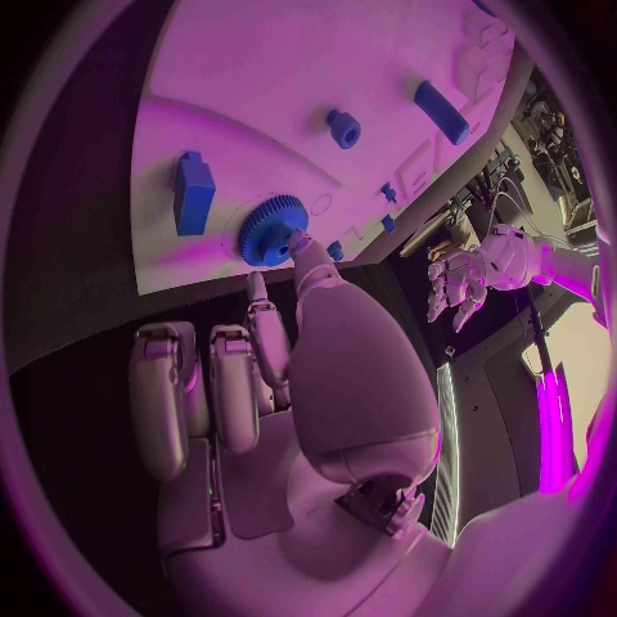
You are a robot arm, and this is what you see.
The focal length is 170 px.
How far off is the blue block @ x=194, y=192 from whoever took this picture? about 2 inches
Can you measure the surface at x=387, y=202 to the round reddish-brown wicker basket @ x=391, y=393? The camera can't see the round reddish-brown wicker basket from here.
